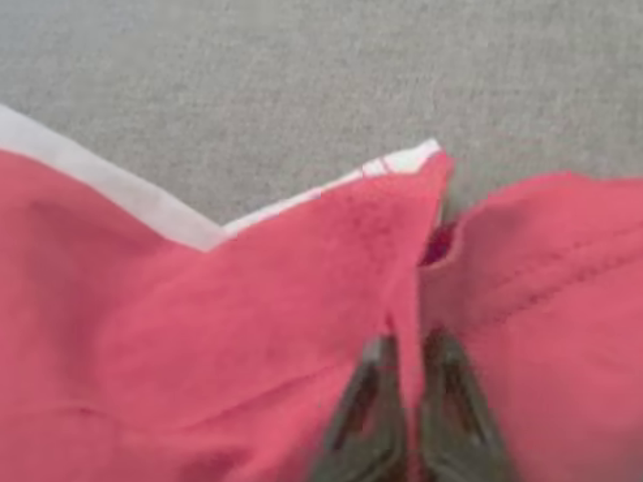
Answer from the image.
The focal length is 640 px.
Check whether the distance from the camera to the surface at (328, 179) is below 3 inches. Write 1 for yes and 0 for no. 0
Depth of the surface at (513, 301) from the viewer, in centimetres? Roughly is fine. Roughly 11 centimetres
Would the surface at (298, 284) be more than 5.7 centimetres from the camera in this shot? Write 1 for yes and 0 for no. 1
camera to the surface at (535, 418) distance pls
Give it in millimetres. Roughly 100 millimetres
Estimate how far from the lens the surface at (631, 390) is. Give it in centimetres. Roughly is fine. Roughly 10 centimetres
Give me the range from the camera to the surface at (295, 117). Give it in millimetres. Roughly 184 millimetres
